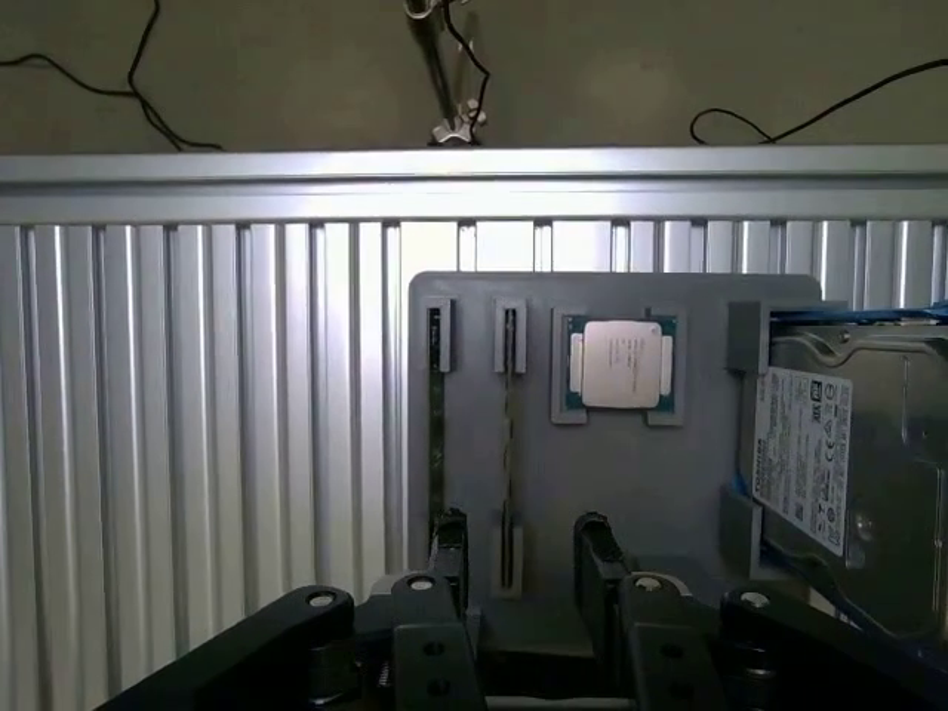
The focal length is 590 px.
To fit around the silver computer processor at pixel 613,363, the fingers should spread 4.8 centimetres.
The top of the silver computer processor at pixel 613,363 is 2.3 centimetres above the table.
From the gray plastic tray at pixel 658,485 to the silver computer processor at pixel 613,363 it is 6.9 centimetres.
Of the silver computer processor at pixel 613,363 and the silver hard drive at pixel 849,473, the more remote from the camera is the silver computer processor.
